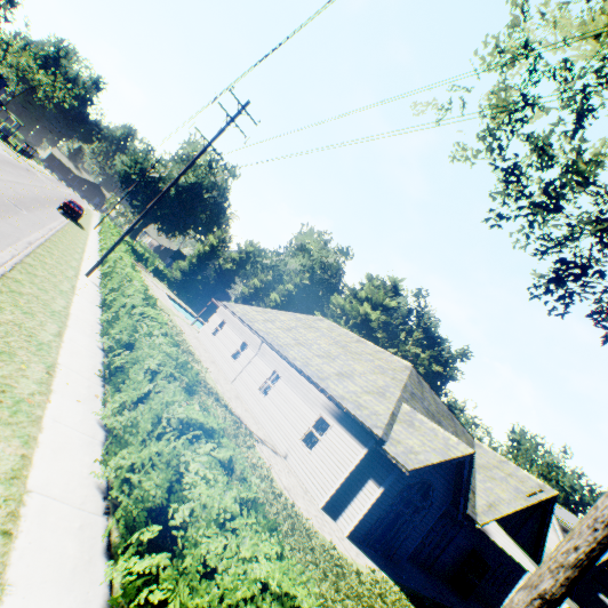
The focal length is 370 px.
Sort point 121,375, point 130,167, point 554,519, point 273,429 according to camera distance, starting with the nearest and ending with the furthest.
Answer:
point 121,375, point 273,429, point 554,519, point 130,167

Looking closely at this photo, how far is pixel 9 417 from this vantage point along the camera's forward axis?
16.4 ft

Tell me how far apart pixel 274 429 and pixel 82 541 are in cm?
1376

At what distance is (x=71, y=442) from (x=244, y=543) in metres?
3.80

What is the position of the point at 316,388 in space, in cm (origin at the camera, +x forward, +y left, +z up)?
(1700, -50, -395)

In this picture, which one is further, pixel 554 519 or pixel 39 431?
pixel 554 519

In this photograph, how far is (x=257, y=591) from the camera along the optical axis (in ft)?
10.3

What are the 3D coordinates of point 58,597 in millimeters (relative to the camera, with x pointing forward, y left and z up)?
(3380, 2445, -2919)

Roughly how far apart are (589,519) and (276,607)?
686 cm

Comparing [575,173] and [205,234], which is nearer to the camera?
[575,173]

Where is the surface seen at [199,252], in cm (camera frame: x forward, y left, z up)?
(5251, 1532, 745)

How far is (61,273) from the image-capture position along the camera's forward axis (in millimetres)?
14011

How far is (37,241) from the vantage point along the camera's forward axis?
16.2 metres

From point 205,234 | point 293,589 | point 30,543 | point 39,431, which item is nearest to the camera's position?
point 293,589

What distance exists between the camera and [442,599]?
606 inches

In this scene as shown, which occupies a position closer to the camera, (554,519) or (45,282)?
(45,282)

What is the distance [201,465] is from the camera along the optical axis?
4.48 m

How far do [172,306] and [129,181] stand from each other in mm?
41678

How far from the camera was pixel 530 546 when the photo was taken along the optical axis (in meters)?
23.6

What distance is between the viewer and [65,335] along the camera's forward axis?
9119 mm

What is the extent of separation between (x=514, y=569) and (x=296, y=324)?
69.3 ft

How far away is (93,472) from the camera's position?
5.24 m

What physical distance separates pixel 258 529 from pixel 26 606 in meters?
2.23
